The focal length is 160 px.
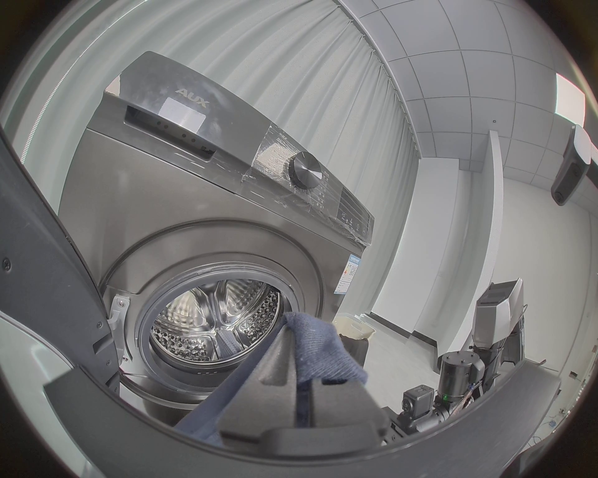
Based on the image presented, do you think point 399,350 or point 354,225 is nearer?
point 354,225

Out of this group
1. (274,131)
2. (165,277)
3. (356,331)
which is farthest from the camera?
(356,331)

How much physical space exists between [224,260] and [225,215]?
67mm

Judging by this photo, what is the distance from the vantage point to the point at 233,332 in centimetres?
54.5

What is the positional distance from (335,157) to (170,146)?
106.9cm

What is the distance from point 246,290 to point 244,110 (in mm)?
563

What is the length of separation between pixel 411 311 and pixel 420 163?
2487 mm

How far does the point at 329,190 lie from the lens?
11.63 inches

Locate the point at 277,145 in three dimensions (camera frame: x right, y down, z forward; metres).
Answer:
(-0.031, -0.136, 0.212)

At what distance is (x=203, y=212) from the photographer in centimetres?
17.8

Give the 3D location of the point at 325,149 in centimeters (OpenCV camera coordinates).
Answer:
(17.0, -57.7, 95.5)

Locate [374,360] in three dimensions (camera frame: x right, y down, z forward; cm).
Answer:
(63.2, 103.0, 108.4)

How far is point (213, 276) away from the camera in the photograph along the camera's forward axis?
0.676 ft

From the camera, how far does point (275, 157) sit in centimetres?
21.1

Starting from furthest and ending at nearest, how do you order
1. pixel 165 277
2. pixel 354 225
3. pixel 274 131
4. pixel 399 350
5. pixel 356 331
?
pixel 399 350 → pixel 356 331 → pixel 354 225 → pixel 274 131 → pixel 165 277

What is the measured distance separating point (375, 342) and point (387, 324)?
2.635ft

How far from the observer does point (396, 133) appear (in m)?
1.553

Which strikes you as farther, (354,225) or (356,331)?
(356,331)

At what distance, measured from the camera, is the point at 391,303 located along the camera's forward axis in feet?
6.886

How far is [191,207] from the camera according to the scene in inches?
6.63

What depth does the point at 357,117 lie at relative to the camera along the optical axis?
1072 mm

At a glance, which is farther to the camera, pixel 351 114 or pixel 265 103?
pixel 351 114

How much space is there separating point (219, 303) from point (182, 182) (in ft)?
1.604
